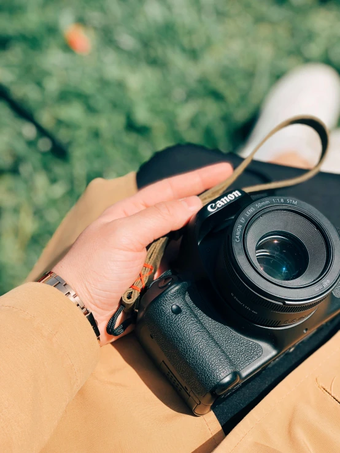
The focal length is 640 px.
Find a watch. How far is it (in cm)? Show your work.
Pixel: (71, 296)
Opposite edges: (47, 272), (99, 343)
Span in the image = sqrt((99 - 47)^2 + (343 - 272)^2) = 88 px
Actual span: about 5.6 cm
Distance = focal length * actual span / span in the image = 640 * 5.6 / 88 = 40.7 cm
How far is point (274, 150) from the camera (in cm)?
55.4
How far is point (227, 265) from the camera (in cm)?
37.5
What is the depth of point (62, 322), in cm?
37.3
